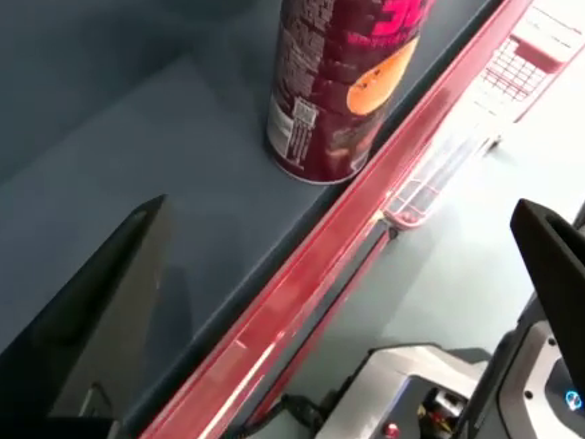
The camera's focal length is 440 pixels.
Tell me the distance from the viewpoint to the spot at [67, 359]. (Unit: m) 0.073 m
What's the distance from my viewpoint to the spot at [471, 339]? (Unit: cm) 123.1 cm
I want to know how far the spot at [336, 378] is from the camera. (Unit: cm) 109.7 cm
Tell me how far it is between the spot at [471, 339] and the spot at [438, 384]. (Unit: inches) 12.4 in
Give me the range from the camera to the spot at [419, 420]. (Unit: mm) 943 mm
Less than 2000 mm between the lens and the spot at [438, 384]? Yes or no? Yes
